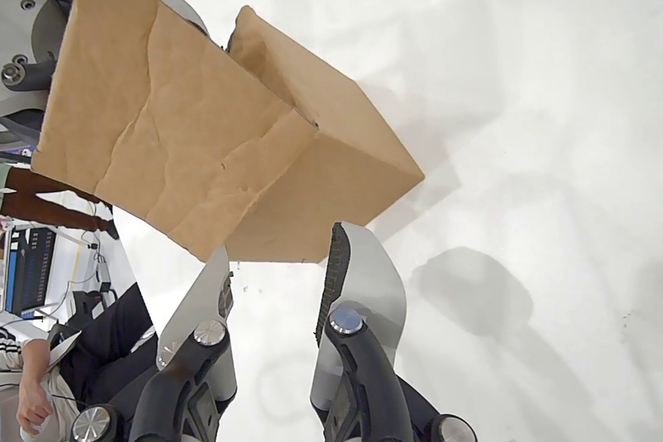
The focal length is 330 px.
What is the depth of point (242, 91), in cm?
10.6
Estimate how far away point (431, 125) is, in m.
0.154
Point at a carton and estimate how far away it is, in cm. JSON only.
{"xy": [194, 127], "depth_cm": 11.5}
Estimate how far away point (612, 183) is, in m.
0.104
